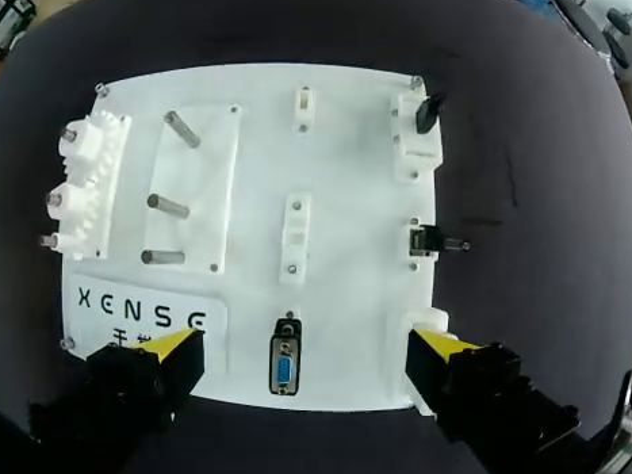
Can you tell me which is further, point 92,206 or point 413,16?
point 413,16

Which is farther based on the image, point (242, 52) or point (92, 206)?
point (242, 52)

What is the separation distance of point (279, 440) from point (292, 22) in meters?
0.352

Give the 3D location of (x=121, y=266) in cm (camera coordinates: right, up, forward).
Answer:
(-14.4, -2.2, 17.7)

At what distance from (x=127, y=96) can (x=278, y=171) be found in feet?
0.532

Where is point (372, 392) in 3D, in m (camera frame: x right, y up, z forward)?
(0.039, -0.108, 0.176)

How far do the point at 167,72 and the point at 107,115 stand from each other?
63 millimetres

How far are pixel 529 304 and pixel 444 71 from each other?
21.7cm

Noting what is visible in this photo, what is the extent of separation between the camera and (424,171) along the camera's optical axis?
183 millimetres

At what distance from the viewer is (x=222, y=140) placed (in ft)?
0.597

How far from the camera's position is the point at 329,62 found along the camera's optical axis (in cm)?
20.3

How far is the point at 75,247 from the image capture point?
0.533 ft

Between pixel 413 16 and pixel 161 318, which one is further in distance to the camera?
pixel 413 16

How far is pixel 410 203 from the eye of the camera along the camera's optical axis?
0.608ft

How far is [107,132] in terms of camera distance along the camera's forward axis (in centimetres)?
17.1

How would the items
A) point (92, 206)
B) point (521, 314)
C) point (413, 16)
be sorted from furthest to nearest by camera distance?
1. point (413, 16)
2. point (521, 314)
3. point (92, 206)

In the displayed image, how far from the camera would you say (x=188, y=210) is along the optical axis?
0.175 m

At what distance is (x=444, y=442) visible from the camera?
180 millimetres

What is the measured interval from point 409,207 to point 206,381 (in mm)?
185

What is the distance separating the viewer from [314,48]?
0.204m

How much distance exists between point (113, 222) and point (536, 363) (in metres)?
0.379

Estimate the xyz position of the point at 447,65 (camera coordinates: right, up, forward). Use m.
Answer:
(0.119, 0.155, 0.206)

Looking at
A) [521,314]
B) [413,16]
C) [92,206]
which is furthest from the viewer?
[413,16]
